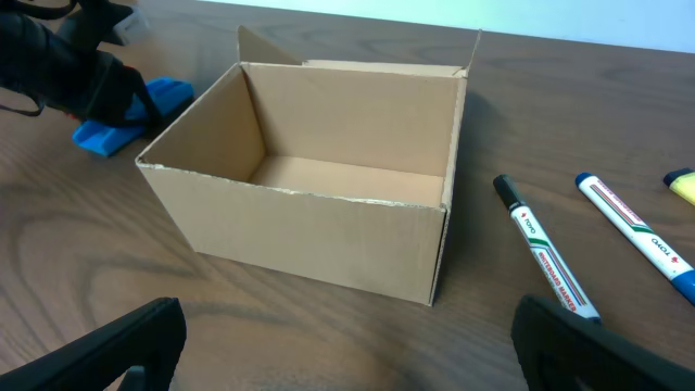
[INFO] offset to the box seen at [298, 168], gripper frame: left: 0.046 m; down: 0.049 m; forward: 0.249 m
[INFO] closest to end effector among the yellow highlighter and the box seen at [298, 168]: box
